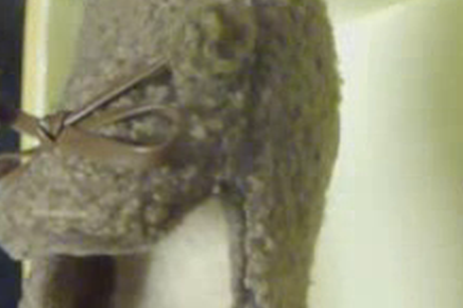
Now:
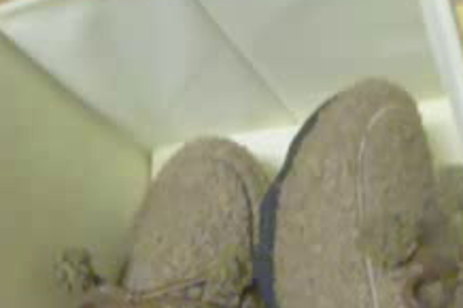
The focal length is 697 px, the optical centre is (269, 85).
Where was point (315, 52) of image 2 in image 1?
out of view
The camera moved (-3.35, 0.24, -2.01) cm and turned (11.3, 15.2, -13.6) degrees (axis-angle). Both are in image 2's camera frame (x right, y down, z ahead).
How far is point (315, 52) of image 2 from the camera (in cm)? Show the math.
Same point in image 1: out of view, so can't triangulate
Depth: about 31.5 cm
